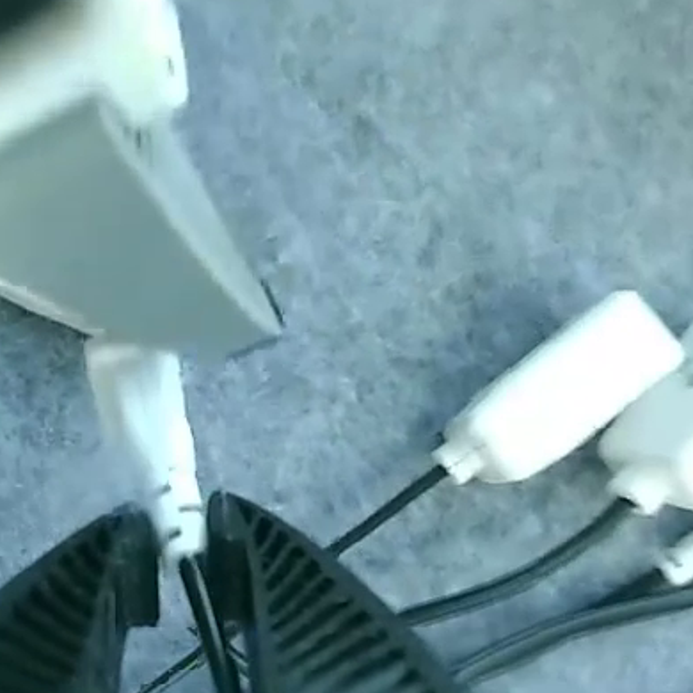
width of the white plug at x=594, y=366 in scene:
2.1 cm.
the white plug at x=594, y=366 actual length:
5.7 cm.
